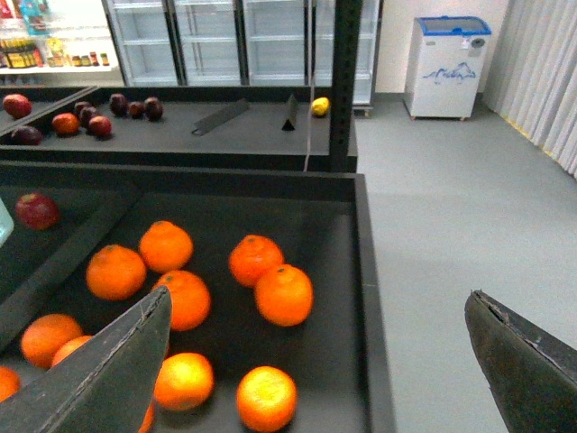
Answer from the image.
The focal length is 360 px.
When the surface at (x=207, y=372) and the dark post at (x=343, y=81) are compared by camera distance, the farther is the dark post at (x=343, y=81).
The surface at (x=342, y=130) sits 82.8 cm from the camera.
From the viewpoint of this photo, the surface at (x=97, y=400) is 6.8 cm away.
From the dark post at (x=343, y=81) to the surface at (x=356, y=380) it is 58.4 cm.
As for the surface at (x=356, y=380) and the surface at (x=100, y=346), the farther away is the surface at (x=356, y=380).
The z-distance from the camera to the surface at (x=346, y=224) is 80.3 cm.
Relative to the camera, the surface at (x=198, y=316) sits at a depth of 53.9 cm.
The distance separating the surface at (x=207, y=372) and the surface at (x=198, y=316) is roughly 10.4 cm.
